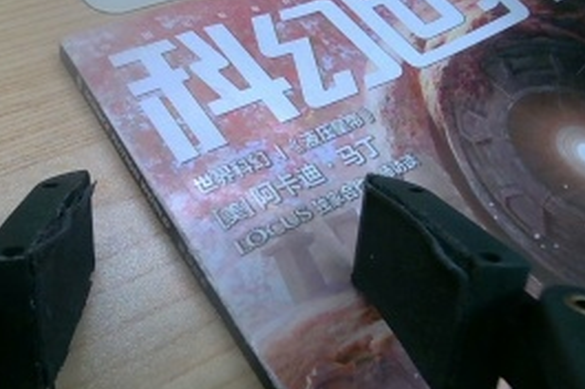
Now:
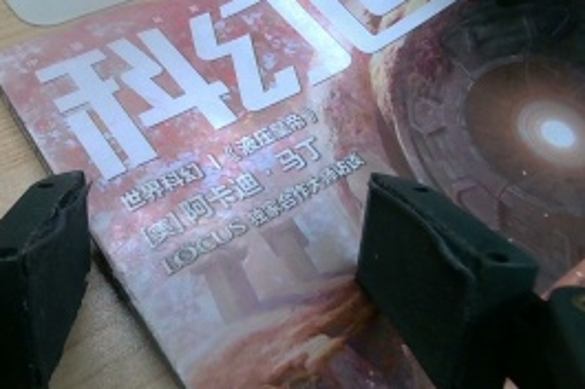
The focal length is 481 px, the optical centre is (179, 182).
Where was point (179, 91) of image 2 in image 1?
[245, 84]
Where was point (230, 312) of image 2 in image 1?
[299, 293]
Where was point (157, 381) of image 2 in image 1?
[228, 353]
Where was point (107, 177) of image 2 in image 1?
[180, 160]
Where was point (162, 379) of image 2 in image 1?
[232, 351]
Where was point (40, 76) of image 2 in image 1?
[114, 60]
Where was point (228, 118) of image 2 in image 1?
[291, 112]
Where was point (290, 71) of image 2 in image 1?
[347, 74]
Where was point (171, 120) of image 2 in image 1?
[238, 110]
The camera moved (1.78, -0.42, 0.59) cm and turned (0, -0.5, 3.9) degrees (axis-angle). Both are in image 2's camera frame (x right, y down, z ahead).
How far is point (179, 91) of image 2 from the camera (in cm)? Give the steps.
In image 1: (245, 84)
Lens distortion: small
With the camera's turn undone = (245, 84) rotated by (0, 0.5, -3.9) degrees = (242, 79)
Disparity in x = 242 - 179 = 63 px
Pixels from centre = 242 - 179 = 63 px
Depth = (focal length × move right - pixels from centre × move ahead) / disparity = (481 × 1.78 - 63 × 0.59) / 63 = (856.18 - 37.17) / 63 = 819.01 / 63 = 13.0 cm
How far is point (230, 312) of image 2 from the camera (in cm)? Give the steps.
In image 1: (299, 293)
Lens distortion: small
With the camera's turn undone = (299, 293) rotated by (0, 0.5, -3.9) degrees = (311, 285)
Disparity in x = 311 - 230 = 81 px
Pixels from centre = 311 - 179 = 132 px
Depth = (focal length × move right - pixels from centre × move ahead) / disparity = (481 × 1.78 - 132 × 0.59) / 81 = (856.18 - 77.88) / 81 = 778.3 / 81 = 9.6 cm
